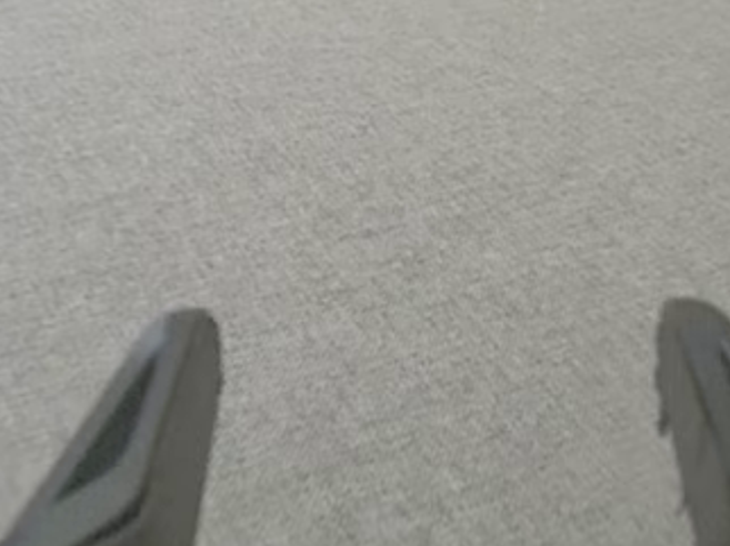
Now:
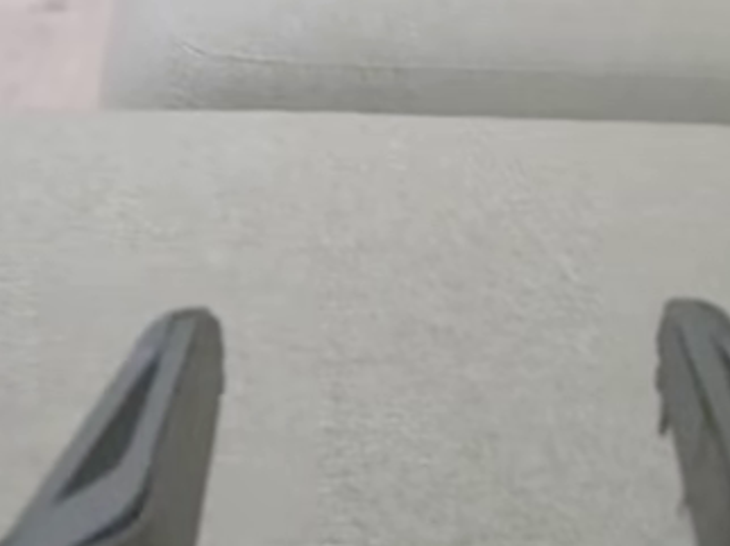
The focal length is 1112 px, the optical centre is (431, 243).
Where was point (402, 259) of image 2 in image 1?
out of view
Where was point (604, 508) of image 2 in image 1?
out of view
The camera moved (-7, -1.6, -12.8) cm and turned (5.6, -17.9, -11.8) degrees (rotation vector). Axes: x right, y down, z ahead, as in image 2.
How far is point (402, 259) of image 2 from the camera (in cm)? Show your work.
Same point in image 1: out of view, so can't triangulate
Estimated depth ≈ 36.8 cm
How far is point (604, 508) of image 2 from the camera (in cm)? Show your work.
Same point in image 1: out of view, so can't triangulate
Estimated depth ≈ 27.7 cm
